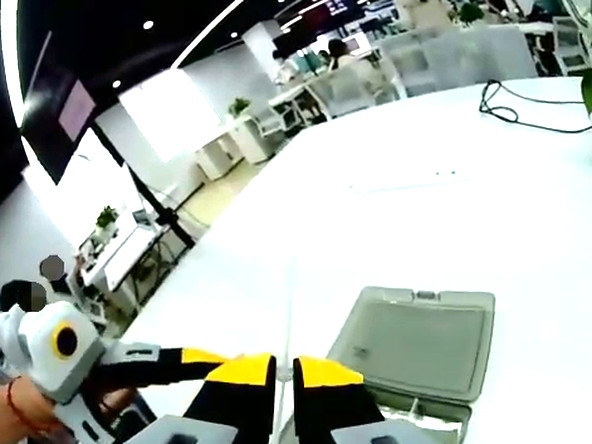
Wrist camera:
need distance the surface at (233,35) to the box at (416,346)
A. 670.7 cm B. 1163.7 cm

A

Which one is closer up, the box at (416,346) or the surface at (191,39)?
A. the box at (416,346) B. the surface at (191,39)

A

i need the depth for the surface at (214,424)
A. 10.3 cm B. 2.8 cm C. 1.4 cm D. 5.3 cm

D

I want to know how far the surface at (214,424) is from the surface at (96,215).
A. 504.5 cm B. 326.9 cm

A

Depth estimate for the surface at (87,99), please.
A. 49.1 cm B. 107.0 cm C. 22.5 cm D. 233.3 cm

A

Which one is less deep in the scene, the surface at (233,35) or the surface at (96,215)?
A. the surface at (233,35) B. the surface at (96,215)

B

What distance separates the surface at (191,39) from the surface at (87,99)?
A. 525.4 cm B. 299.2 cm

A

